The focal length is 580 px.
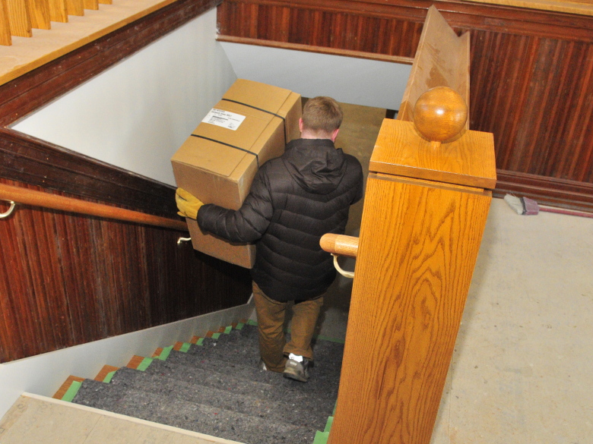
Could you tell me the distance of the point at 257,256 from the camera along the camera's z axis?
8.54 feet

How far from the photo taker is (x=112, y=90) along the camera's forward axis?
218cm

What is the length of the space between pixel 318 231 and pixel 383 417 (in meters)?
1.27

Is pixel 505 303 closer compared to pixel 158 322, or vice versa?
pixel 505 303

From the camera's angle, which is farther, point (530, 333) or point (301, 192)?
point (301, 192)

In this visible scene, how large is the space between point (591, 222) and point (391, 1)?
4.86 feet

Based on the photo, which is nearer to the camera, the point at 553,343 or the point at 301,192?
the point at 553,343

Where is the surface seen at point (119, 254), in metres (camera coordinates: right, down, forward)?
(-0.72, 0.13, 2.37)

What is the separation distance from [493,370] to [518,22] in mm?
1735

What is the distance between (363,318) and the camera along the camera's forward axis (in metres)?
1.06

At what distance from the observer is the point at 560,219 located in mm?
2628

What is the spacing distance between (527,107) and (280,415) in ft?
6.12

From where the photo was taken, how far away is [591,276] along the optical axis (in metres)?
2.21

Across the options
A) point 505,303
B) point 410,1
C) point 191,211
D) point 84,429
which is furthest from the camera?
point 410,1

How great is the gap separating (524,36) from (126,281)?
2139 mm

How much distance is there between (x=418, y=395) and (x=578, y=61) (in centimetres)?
219

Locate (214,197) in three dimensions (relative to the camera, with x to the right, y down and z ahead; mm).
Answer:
(-338, -101, 2395)

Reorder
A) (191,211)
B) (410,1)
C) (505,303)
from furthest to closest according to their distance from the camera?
(410,1) → (191,211) → (505,303)

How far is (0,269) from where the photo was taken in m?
1.68

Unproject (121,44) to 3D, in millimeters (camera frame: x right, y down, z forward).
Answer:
(-652, -663, 2162)

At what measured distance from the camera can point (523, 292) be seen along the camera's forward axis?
2.09 meters

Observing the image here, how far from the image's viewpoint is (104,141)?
218cm

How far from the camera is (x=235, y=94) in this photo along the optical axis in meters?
2.55
